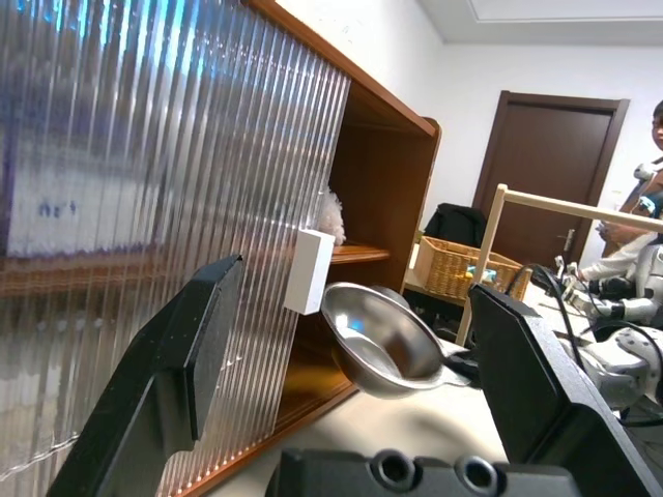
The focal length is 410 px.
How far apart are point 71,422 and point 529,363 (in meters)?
0.20

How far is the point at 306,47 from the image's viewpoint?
0.810 ft

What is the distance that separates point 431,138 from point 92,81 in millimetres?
367

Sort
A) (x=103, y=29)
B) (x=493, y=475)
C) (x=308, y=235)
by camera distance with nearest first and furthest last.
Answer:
(x=493, y=475)
(x=103, y=29)
(x=308, y=235)

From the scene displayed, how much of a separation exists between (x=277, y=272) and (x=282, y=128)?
0.313ft

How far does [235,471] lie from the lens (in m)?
0.30

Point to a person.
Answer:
(658, 132)

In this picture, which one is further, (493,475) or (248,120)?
(248,120)

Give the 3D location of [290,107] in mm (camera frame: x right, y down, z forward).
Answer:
(-25, -88, 250)

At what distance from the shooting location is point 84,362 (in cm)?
18.3

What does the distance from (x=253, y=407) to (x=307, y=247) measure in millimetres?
125

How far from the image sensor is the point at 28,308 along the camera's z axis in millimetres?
158

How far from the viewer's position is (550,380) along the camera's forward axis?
7.5cm

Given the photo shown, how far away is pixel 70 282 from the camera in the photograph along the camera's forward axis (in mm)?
170

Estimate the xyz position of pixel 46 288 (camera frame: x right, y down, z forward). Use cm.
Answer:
(-11.4, 1.5, 16.2)

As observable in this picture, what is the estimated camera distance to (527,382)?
0.08 metres

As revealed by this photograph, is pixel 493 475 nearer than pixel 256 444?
Yes

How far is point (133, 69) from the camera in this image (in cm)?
16.6
